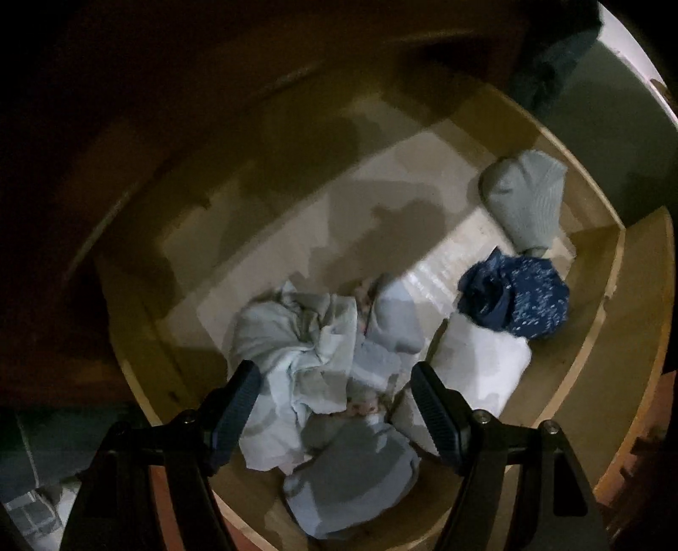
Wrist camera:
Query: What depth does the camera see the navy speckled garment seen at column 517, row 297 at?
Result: Relative to the camera, the navy speckled garment seen at column 517, row 297 sits at a depth of 12.7cm.
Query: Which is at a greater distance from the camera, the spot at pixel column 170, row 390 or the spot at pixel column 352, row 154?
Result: Comparing the spot at pixel column 352, row 154 and the spot at pixel column 170, row 390, the more distant object is the spot at pixel column 352, row 154.
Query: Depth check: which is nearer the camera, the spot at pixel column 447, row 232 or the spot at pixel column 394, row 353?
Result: Between the spot at pixel column 447, row 232 and the spot at pixel column 394, row 353, the one more in the foreground is the spot at pixel column 394, row 353.
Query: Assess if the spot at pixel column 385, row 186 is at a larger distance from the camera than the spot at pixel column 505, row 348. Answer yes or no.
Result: Yes
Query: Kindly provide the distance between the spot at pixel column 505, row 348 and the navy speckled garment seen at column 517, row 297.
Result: Measured in 3D, the distance from the spot at pixel column 505, row 348 to the navy speckled garment seen at column 517, row 297 is 3.1cm.
